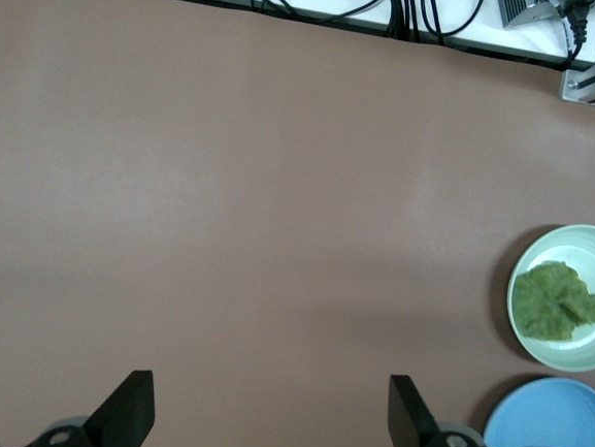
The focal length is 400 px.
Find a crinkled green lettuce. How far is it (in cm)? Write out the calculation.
Location: (554, 302)
Edges: (515, 281), (584, 324)
Span in pixels = √((584 − 515)² + (324 − 281)²) = 81 px
Physical span ≈ 11.3 cm
Depth = focal length × physical span ÷ span in pixels = 400 × 11.3 ÷ 81 = 55.8 cm
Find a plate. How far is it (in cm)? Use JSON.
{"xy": [558, 414], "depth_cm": 55.6}
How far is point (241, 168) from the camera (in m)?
0.517
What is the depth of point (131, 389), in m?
0.133
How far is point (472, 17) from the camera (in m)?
0.540
